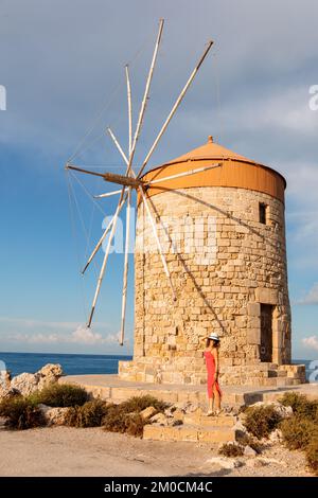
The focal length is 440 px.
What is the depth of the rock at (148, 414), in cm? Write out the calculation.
Edge pixels: (142, 418), (155, 408)
Real size ≈ 31.9 cm
Size in the image = √((155 - 142)² + (418 - 408)²) = 16 px
Distance from the camera = focal length · real size / size in the image = 440 · 31.9 / 16 = 877.2 cm
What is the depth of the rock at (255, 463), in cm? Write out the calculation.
Edge pixels: (246, 464), (267, 463)
Real size ≈ 29.4 cm
Size in the image = √((267 - 246)² + (464 - 463)²) = 21 px
Distance from the camera = focal length · real size / size in the image = 440 · 29.4 / 21 = 616.0 cm
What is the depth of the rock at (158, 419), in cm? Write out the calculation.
Edge pixels: (150, 419), (167, 419)
Real size ≈ 32.0 cm
Size in the image = 167 - 150 = 17 px
Distance from the camera = focal length · real size / size in the image = 440 · 32.0 / 17 = 828.2 cm
